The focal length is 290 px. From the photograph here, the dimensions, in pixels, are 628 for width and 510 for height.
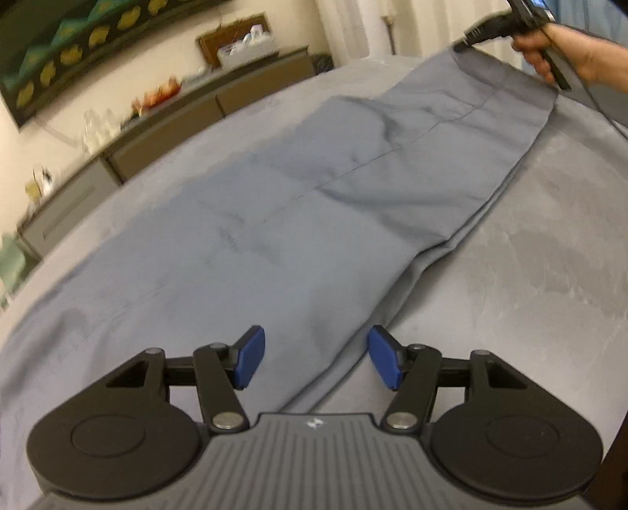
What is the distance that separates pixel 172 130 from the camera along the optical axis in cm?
110.9

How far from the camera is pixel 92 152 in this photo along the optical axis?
3.322ft

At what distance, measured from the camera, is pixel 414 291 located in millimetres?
186

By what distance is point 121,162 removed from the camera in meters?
1.041

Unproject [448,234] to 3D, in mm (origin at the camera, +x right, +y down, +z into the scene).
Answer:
(95, -24, 195)

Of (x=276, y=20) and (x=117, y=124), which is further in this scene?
(x=276, y=20)

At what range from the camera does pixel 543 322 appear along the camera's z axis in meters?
0.143

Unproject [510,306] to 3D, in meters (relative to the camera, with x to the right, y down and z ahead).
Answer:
(0.126, 0.024, 0.158)

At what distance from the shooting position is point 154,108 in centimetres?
107.5

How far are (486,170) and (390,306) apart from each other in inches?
6.86

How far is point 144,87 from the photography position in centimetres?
116.8

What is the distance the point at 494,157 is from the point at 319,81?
436 millimetres

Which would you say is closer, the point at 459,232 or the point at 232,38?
the point at 459,232

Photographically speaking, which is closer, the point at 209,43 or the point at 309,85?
the point at 309,85

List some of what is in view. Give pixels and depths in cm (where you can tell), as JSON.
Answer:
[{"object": "trousers", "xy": [353, 176]}, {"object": "bare desk", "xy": [550, 274], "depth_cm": 16.0}]

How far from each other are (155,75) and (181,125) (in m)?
0.484

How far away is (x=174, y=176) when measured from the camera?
39.7 centimetres

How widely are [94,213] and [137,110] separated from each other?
1.080 meters
